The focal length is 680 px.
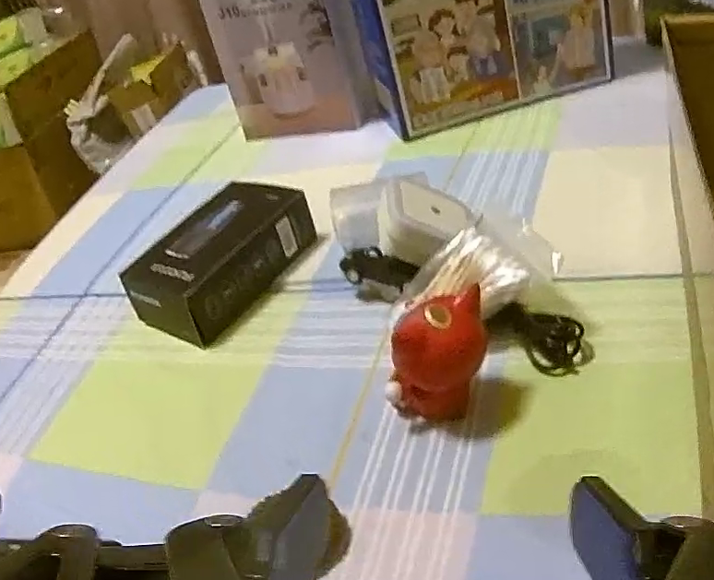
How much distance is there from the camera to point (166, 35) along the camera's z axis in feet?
5.842

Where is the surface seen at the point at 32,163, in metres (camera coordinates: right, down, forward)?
(-0.635, -0.248, 1.227)

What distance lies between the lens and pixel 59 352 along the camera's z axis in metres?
0.493

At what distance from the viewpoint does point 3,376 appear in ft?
1.605

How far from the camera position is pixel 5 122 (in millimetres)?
1171

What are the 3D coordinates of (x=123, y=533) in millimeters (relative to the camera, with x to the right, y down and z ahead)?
(-125, 124, 331)

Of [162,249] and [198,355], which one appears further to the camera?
[162,249]

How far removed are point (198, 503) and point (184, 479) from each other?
0.071ft

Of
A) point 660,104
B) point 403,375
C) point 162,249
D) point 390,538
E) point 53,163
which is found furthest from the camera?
point 53,163

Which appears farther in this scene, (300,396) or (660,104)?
(660,104)

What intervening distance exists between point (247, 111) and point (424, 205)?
328 millimetres

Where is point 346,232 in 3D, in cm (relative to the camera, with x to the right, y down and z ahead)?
(-0.8, -4.0, 49.0)

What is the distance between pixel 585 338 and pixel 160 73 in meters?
1.105

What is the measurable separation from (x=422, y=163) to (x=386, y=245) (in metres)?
0.176

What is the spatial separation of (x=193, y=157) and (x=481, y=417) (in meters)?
0.496

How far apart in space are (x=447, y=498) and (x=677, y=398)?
0.122 m

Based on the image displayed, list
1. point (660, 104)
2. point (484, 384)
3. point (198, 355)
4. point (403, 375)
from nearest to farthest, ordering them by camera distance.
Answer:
point (403, 375), point (484, 384), point (198, 355), point (660, 104)

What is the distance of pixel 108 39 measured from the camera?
183.0 centimetres

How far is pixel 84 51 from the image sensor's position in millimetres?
1409

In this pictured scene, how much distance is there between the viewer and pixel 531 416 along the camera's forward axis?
326 mm

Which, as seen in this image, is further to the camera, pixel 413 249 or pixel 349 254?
pixel 349 254

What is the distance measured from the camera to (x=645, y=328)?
13.85 inches

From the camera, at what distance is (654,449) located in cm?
28.7
